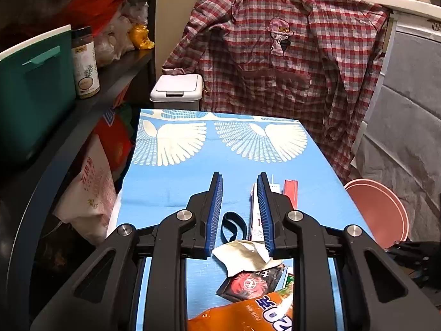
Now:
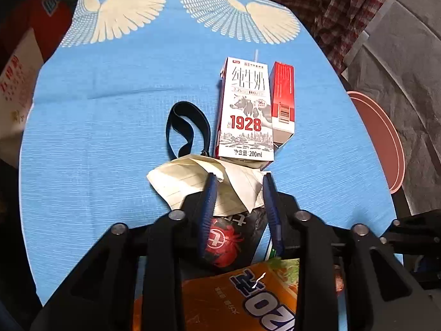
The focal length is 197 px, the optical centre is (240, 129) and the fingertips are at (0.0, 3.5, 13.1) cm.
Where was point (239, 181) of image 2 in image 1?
[263, 251]
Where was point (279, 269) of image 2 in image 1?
[285, 295]
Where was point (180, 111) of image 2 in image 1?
[228, 217]
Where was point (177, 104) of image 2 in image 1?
[226, 213]
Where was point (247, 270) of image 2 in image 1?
[265, 296]
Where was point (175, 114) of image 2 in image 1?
[225, 218]
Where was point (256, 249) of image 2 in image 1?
[274, 289]
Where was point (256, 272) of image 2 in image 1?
[271, 297]
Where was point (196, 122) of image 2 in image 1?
[238, 223]
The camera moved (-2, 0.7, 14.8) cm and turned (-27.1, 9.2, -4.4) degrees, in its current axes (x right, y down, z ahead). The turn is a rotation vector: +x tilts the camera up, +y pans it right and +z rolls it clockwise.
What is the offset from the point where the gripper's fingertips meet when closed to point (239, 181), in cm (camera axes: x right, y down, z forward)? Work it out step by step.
Match in image 1: (263, 251)
Lens distortion: too large to triangulate
Depth by eye ≈ 13.0 cm
Right of the camera = (x - centre x) × depth / focal length = (239 - 240) × 13.0 / 197 = -0.1 cm
Down from the camera = (y - centre y) × depth / focal length = (181 - 129) × 13.0 / 197 = 3.4 cm
Offset = (right, down, depth) - fingertips = (-0.1, 3.4, 13.0) - (0.0, 3.5, 13.1) = (-0.1, -0.1, -0.1) cm
Between the fingers? yes
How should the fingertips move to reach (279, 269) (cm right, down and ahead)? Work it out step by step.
Match in image 1: (285, 295)
Lens distortion: too large to triangulate
Depth by eye ≈ 11.5 cm
Right of the camera ≈ 2.8 cm
Down from the camera ≈ 10.3 cm
Offset = (right, down, depth) - fingertips = (2.8, 10.3, 11.5) - (0.0, 3.5, 13.1) = (2.8, 6.8, -1.6) cm
Between the fingers? no
